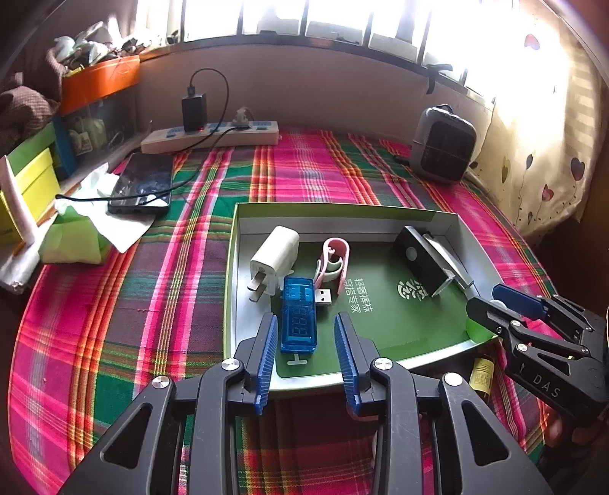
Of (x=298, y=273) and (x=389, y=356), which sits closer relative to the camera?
(x=389, y=356)

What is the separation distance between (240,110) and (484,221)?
47.8 cm

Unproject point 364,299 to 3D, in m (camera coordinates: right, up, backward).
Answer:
(0.048, -0.032, -0.179)

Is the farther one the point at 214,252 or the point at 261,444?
the point at 214,252

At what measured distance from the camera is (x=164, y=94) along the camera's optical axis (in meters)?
0.377

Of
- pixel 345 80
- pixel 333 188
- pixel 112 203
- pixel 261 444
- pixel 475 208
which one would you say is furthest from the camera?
pixel 345 80

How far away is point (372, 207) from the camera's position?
208mm

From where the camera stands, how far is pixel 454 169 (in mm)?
338

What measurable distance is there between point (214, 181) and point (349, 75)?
394 millimetres

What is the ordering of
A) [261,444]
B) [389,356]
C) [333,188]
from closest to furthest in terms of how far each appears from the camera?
[261,444] < [389,356] < [333,188]

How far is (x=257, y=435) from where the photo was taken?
0.107 meters

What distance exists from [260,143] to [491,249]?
1.322 ft

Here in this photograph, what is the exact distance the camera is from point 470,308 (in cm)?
14.5

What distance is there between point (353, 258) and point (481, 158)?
0.587 meters

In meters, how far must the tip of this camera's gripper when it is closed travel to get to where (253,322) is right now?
0.042

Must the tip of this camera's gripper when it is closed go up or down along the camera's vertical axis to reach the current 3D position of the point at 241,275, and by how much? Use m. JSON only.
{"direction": "up", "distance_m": 0.022}

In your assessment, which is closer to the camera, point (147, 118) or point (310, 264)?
point (310, 264)

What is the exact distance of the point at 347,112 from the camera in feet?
1.497

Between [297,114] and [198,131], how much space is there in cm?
23.0

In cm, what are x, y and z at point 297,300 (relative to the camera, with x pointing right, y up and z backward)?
(-0.4, -2.7, -15.2)

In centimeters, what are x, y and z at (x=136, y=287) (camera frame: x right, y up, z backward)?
(-14.0, -2.4, -15.9)

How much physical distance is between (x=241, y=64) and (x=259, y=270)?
485mm

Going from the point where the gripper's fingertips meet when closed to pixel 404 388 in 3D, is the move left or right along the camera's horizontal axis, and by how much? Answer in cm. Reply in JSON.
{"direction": "right", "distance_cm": 3.3}

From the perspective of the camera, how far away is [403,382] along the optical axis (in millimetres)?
66

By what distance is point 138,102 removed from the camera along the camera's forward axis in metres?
0.372

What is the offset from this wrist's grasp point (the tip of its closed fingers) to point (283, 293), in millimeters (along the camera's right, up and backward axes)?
(-13, 11, -25)

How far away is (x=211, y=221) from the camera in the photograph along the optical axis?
216 millimetres
